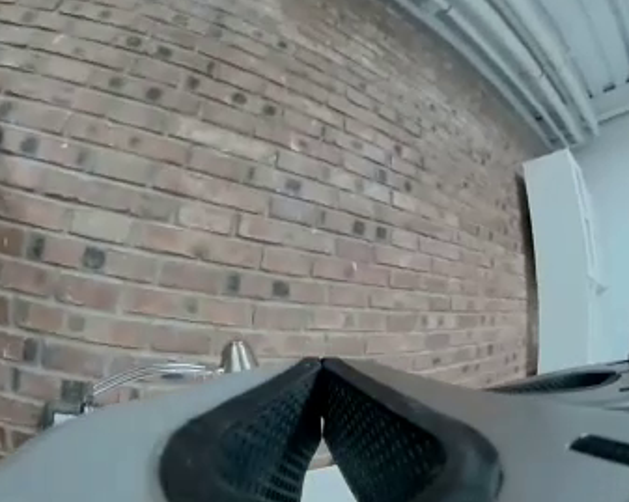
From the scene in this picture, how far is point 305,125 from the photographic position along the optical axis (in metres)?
0.663

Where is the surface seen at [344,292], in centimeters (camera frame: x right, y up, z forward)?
(7.0, -9.8, 66.4)

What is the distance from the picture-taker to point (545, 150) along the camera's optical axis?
74.87 inches

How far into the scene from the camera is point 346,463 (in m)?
0.091

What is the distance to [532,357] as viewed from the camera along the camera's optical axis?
117.3cm

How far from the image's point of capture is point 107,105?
435 millimetres

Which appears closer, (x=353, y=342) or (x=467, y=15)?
(x=353, y=342)

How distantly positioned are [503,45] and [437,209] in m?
1.197

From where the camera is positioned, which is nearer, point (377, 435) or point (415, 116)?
point (377, 435)

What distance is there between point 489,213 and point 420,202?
491 mm

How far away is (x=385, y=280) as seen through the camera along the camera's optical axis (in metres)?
0.733

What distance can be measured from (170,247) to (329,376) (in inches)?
18.37

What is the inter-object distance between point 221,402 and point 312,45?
36.14 inches

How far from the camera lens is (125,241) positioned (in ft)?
1.456

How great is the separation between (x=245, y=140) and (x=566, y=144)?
9.092 ft

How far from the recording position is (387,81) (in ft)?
2.834

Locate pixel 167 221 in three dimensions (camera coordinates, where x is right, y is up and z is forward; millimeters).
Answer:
(-272, 52, 484)

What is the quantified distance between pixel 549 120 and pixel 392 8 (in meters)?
1.567

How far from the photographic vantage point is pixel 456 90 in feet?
3.727

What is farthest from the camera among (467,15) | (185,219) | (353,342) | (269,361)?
(467,15)

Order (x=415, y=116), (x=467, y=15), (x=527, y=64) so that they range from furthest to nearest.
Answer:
(x=527, y=64) → (x=467, y=15) → (x=415, y=116)

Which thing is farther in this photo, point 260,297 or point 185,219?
point 260,297

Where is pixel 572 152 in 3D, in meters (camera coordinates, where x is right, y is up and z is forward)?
(2.310, 0.832, 1.886)
